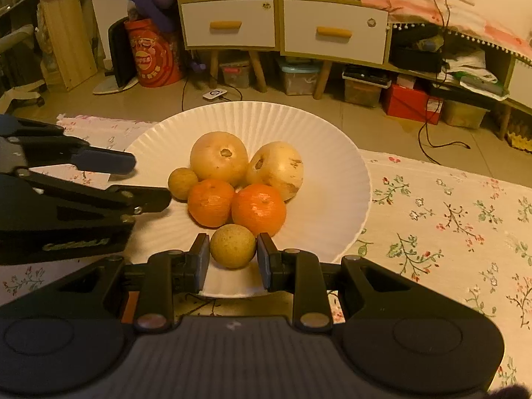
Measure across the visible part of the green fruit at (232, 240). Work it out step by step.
Physical span ≈ 2.4 cm
Opposite edges: (232, 224), (232, 268)
Span in the image = 268 − 224 = 44 px
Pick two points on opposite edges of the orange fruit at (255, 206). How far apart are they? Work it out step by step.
Physical span ≈ 3.8 cm
Opposite edges: (236, 194), (283, 223)
Span in the image = √((283 − 236)² + (223 − 194)²) = 55 px
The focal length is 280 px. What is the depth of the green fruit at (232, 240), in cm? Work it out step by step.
Distance from the camera = focal length × physical span / span in the image = 280 × 2.4 / 44 = 15.3 cm
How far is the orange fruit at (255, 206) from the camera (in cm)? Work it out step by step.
Distance from the camera = focal length × physical span / span in the image = 280 × 3.8 / 55 = 19.3 cm
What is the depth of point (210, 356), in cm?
4.5
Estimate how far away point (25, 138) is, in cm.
13.6
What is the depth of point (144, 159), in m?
0.244
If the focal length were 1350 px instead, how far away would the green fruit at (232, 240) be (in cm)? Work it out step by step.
Distance from the camera = focal length × physical span / span in the image = 1350 × 2.4 / 44 = 73.6 cm
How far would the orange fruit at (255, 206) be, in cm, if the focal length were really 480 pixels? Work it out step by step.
Distance from the camera = focal length × physical span / span in the image = 480 × 3.8 / 55 = 33.2 cm
